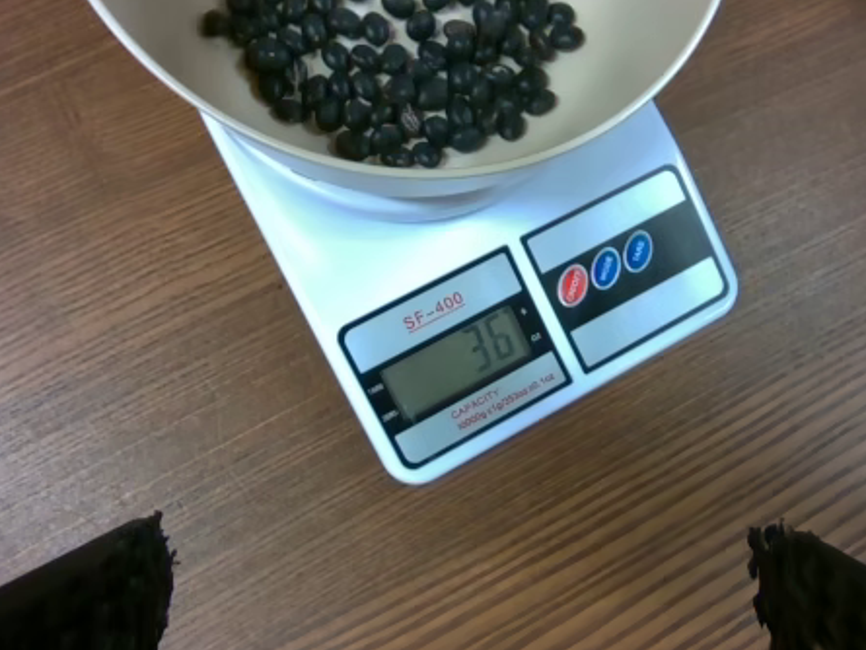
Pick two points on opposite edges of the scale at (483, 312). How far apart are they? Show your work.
True size ≈ 14.9 cm
Opposite edges: (302, 307), (659, 121)
Apparent size = √((659 - 302)² + (307 - 121)²) = 403 px
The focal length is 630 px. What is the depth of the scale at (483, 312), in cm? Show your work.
Distance from the camera = focal length × true size / apparent size = 630 × 14.9 / 403 = 23.3 cm
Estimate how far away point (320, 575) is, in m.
0.23
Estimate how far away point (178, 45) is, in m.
0.17
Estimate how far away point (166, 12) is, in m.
0.17
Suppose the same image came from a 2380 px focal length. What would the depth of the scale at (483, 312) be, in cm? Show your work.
Distance from the camera = focal length × true size / apparent size = 2380 × 14.9 / 403 = 88.0 cm
